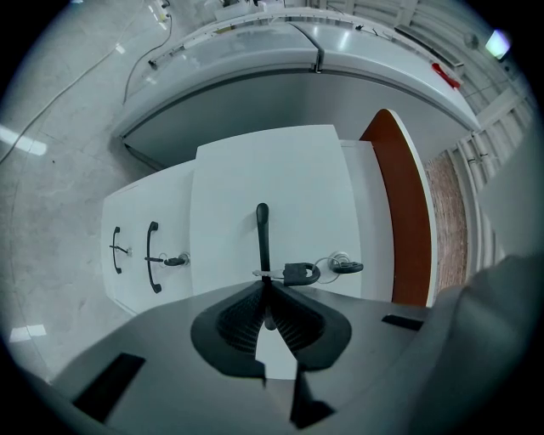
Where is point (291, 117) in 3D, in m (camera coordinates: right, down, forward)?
(0.063, -0.304, 0.338)

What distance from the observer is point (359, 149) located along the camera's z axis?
16.7 centimetres

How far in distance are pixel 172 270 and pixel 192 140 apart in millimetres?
469

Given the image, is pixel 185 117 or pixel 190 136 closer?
pixel 185 117

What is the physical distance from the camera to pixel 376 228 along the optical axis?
148 mm

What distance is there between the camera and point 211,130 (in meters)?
0.373

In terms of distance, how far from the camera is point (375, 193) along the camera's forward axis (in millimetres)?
156

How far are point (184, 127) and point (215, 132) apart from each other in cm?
11.1

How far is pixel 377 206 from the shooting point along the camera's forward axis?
0.501ft

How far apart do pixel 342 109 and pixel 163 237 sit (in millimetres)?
540

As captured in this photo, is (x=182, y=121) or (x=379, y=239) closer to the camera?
(x=379, y=239)

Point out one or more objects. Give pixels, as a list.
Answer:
- white desk drawer (289, 179)

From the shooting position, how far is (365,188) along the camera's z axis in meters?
0.158

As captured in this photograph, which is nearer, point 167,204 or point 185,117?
point 167,204

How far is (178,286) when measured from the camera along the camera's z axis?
0.160 meters

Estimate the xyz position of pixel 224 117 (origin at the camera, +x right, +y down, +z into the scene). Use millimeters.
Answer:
(-141, -305, 328)

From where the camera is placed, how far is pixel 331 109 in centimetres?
29.2

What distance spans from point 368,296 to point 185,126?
2.047 feet
